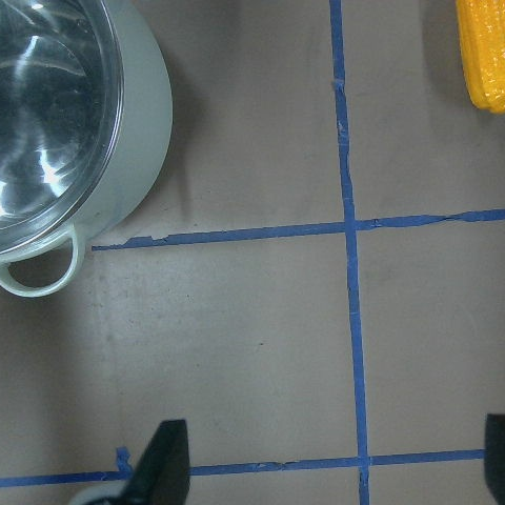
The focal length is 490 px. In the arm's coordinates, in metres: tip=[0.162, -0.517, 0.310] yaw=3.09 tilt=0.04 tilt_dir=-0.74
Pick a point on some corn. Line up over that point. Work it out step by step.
Corn: pixel (487, 34)
Where the gripper would land: (320, 291)
Gap right in the image ≈ 0.141 m
Gap up in the image ≈ 0.219 m
Image right, in the arm's axes = (cos(yaw), sin(yaw)) = (cos(3.09), sin(3.09)) = (-0.999, 0.052)
Image up, in the arm's axes = (-sin(yaw), cos(yaw)) = (-0.052, -0.999)
Move = gap right × image right + gap up × image up = 0.141 × (-0.999, 0.052) + 0.219 × (-0.052, -0.999) = (-0.152, -0.211) m
Target = tip + move = (0.162, -0.517) + (-0.152, -0.211) = (0.010, -0.728) m
Distance to move = √((-0.152)² + (-0.211)²) = 0.260 m
Already lined up (within 0.02 m)? 0.260 ≥ 0.02, so no
